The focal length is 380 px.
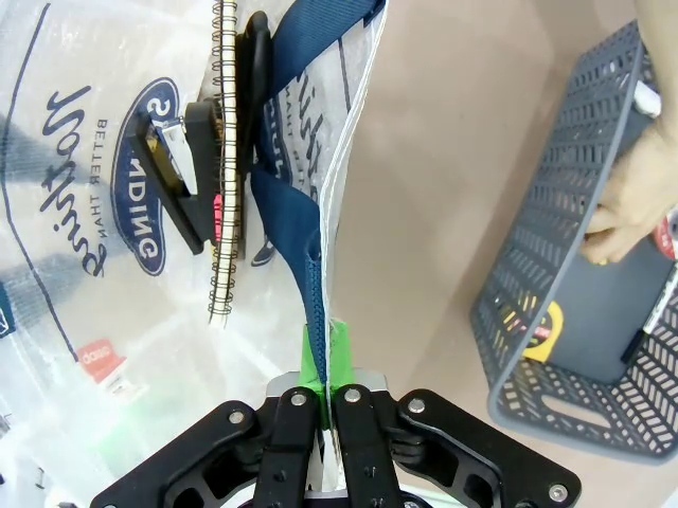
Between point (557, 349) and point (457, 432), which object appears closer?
point (457, 432)

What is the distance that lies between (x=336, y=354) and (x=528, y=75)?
0.280m

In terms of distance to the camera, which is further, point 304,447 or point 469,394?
point 469,394

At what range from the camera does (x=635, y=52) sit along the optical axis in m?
0.142

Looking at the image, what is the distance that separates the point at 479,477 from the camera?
3.09 inches

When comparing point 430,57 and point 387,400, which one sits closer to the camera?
point 387,400

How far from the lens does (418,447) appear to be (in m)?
0.093

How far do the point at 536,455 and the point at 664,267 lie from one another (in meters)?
0.285

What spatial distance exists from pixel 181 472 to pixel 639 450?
0.267 metres

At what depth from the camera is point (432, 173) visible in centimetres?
29.8

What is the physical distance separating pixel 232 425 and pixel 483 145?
27.7 centimetres

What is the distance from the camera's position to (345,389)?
4.15 inches

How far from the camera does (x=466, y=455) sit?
8.1 cm

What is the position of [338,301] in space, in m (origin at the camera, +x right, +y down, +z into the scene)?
(-0.001, 0.034, 0.328)

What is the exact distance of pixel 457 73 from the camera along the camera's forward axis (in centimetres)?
27.6

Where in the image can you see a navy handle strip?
[285,210]

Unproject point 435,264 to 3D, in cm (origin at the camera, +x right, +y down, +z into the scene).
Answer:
(8.0, 0.2, 31.4)

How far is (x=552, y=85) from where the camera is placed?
26.2 centimetres
